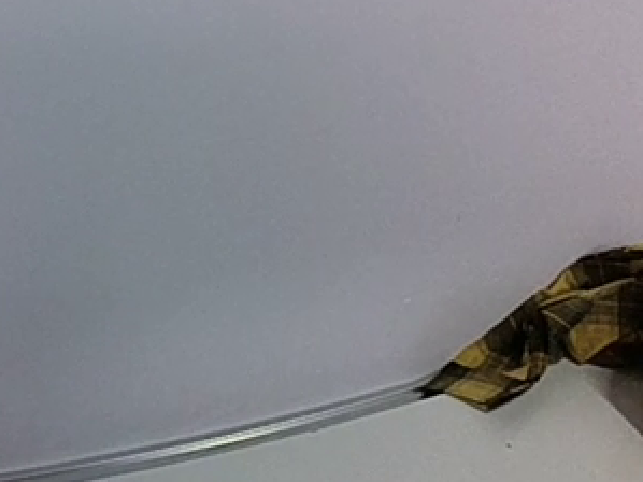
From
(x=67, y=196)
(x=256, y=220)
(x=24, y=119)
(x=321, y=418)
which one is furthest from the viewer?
(x=321, y=418)

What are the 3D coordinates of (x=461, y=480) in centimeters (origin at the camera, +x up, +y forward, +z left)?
(-21.7, 64.2, -13.2)

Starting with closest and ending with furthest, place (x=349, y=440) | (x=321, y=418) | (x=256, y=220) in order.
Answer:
(x=256, y=220), (x=349, y=440), (x=321, y=418)

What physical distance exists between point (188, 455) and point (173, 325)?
0.13m

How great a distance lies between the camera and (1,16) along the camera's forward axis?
0.50 meters

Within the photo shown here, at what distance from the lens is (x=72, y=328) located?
632 mm

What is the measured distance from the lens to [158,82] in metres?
0.57

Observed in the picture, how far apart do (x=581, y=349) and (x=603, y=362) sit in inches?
1.24

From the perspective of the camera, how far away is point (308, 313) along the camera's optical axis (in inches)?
28.36

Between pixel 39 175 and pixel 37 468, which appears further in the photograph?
pixel 37 468

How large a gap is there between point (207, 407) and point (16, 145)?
0.33 metres

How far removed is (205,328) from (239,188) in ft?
0.46

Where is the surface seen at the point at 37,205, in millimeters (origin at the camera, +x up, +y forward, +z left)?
(29, 576, 235)

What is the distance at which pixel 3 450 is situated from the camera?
2.160 feet

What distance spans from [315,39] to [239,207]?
16.1 centimetres

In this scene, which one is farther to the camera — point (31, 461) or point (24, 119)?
point (31, 461)

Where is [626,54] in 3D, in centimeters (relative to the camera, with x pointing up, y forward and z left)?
(19.7, 74.8, -34.2)

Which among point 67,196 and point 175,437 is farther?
point 175,437

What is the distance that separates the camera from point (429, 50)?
65.4 cm

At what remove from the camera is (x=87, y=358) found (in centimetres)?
65.1

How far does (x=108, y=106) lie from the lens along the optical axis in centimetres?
56.5

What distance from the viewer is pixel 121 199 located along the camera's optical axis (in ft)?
1.97

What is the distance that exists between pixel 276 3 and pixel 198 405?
15.57 inches
